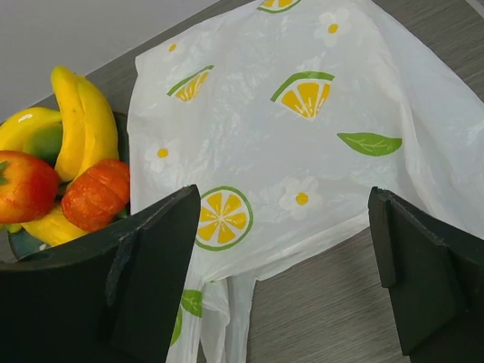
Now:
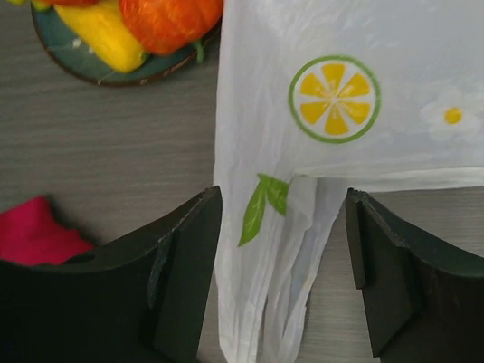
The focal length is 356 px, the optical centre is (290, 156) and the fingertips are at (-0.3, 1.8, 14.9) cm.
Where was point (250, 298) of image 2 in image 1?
out of view
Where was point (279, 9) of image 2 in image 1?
[168, 173]
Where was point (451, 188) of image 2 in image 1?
[326, 250]
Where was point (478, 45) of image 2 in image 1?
[299, 148]
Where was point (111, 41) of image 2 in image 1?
[61, 234]
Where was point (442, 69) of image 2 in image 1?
[283, 170]
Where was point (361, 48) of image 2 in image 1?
[228, 177]
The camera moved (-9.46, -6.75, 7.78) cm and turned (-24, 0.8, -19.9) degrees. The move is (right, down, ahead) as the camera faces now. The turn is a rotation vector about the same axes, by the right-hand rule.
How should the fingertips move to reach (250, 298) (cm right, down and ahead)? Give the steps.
In image 1: out of view, so can't triangulate
Depth ≈ 22.1 cm
Right of the camera = (x - centre x) * depth / focal length = (250 - 290) * 22.1 / 356 = -2.5 cm
Down from the camera = (y - centre y) * depth / focal length = (298 - 156) * 22.1 / 356 = 8.8 cm
From the fingertips = (right, down, depth) - fingertips = (-2.5, 8.8, 22.1) - (-0.3, 1.8, 14.9) = (-2.2, 7.0, 7.2) cm
Would closing now pinch that exact spot? no
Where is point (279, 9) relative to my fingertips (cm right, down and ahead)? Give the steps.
In image 1: (168, 173)
Lens distortion: small
With the camera's turn undone = (168, 173) rotated by (24, -0.8, 19.9) degrees = (179, -30)
Disparity in x = 179 - 279 = -100 px
Pixels from centre = 179 - 290 = -111 px
Depth = (focal length * move right - pixels from centre * move ahead) / disparity = (356 * (-9.46) - (-111) * 7.78) / (-100) = (-3367.76 - (-863.58)) / (-100) = -2504.18 / (-100) = 25.0 cm
Right of the camera = (x - centre x) * depth / focal length = (279 - 290) * 25.0 / 356 = -0.8 cm
Down from the camera = (y - centre y) * depth / focal length = (9 - 156) * 25.0 / 356 = -10.3 cm
From the fingertips = (right, down, depth) - fingertips = (-0.8, -10.3, 25.0) - (-0.3, 1.8, 14.9) = (-0.5, -12.1, 10.1) cm
Would closing now pinch that exact spot? no
